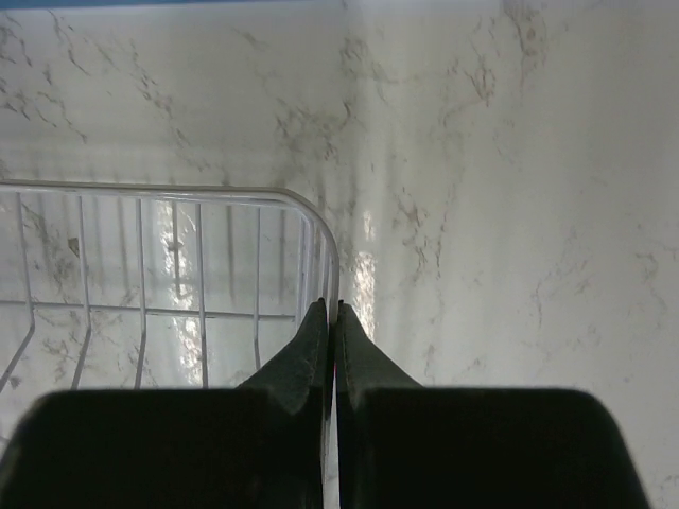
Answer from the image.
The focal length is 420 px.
is the surface at [73, 137] more distant from the lens than the surface at [672, 306]
True or false?
=> false
is the surface at [264, 135] more distant from the lens than the surface at [460, 355]
True or false?
=> false
is the surface at [580, 288] more distant from the lens than the surface at [35, 30]
True or false?
=> true
